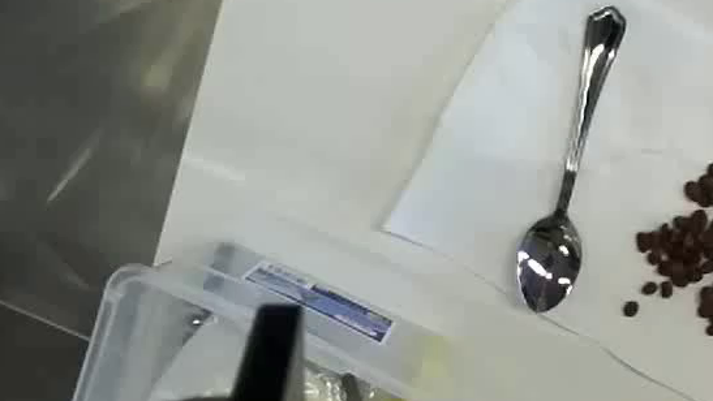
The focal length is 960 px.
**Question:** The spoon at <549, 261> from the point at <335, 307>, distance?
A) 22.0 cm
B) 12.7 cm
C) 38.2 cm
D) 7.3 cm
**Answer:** B

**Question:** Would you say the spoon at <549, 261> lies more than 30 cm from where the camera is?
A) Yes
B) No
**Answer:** A

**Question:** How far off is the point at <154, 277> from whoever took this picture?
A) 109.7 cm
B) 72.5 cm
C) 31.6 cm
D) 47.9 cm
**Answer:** D

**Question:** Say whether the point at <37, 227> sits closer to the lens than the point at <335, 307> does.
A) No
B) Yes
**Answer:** A

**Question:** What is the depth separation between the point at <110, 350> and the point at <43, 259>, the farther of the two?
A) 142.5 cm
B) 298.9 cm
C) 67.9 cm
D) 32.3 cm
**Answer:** D

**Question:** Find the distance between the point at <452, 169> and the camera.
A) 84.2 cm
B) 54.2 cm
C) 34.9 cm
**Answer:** B

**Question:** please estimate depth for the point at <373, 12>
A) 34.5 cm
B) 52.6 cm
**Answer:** B

